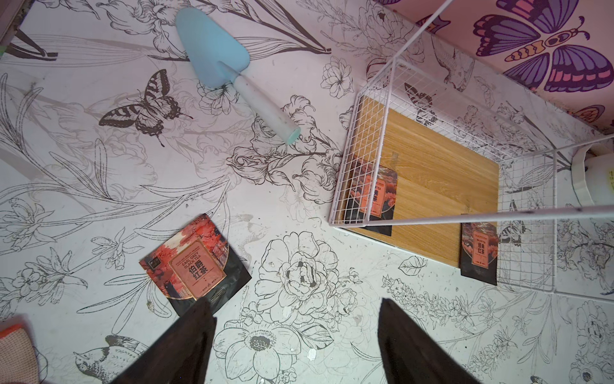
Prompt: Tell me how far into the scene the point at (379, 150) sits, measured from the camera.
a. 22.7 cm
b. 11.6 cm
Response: a.

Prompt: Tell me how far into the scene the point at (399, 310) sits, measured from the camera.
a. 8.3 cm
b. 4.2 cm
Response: a.

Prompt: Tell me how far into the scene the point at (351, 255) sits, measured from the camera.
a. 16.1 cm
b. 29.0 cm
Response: b.

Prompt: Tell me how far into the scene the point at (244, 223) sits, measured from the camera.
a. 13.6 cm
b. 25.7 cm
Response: b.

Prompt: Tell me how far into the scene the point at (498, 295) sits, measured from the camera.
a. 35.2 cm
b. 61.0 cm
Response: a.

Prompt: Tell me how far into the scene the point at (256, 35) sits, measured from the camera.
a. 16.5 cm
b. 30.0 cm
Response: b.

